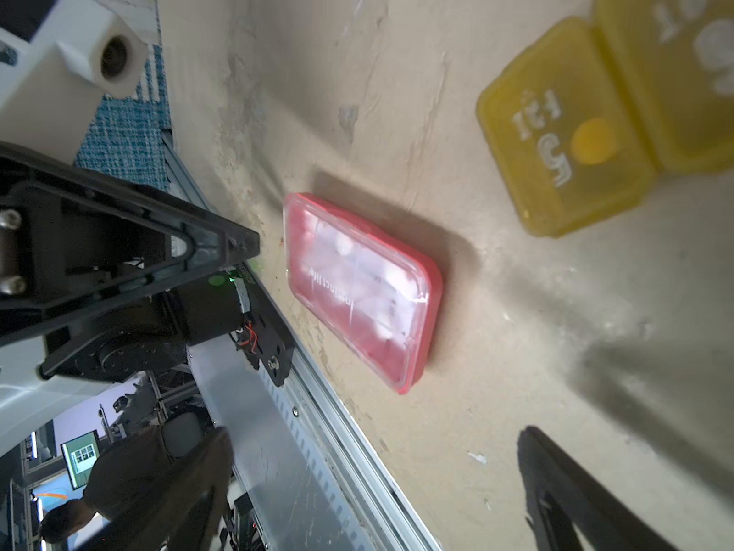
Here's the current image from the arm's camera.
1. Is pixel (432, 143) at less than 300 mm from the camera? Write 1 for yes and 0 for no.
1
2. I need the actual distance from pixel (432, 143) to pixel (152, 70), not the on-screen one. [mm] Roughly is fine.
roughly 497 mm
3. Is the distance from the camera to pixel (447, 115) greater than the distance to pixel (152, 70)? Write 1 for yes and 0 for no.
0
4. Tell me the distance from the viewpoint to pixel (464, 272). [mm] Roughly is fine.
roughly 130 mm
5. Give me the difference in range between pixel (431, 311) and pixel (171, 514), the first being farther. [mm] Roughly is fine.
roughly 61 mm
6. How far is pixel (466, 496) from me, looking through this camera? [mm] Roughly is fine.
roughly 160 mm
